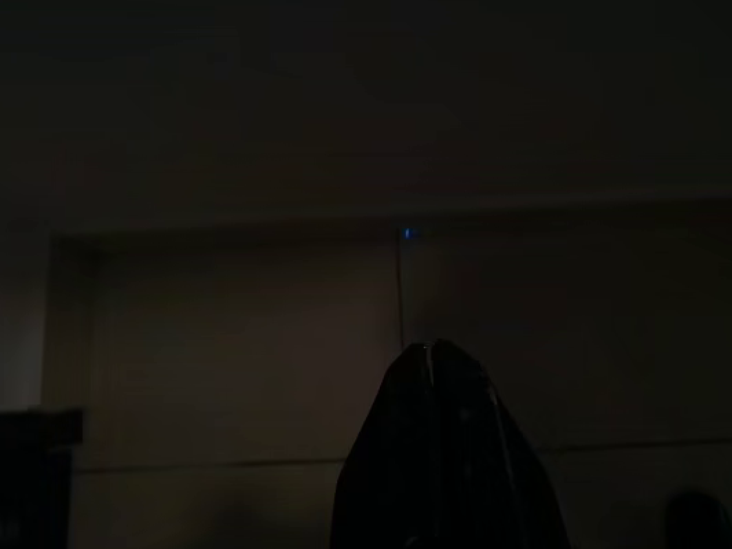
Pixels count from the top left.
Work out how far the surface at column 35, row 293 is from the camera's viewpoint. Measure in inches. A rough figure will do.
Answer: 24 in
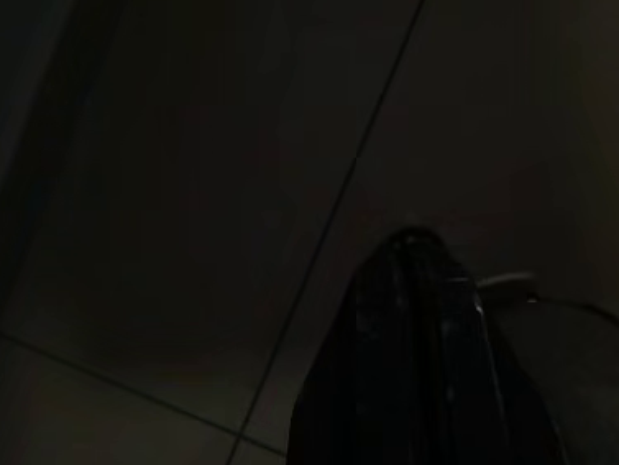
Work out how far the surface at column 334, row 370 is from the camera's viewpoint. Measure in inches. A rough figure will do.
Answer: 3 in
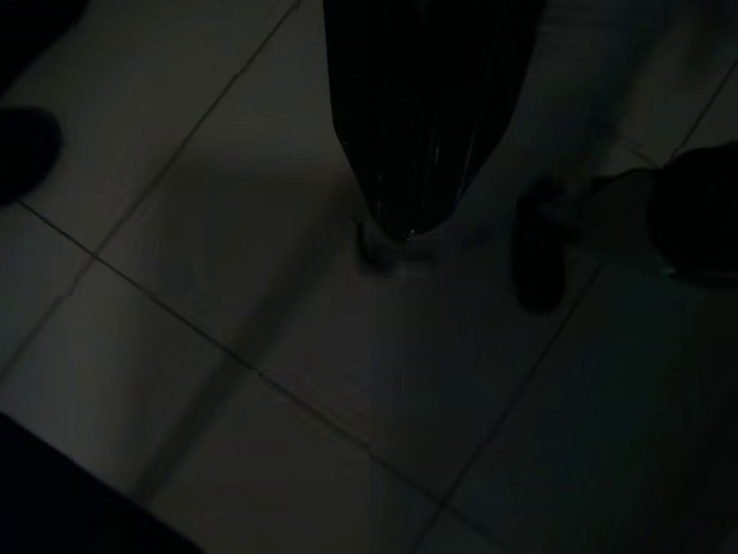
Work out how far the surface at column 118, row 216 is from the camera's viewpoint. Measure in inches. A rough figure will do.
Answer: 26 in
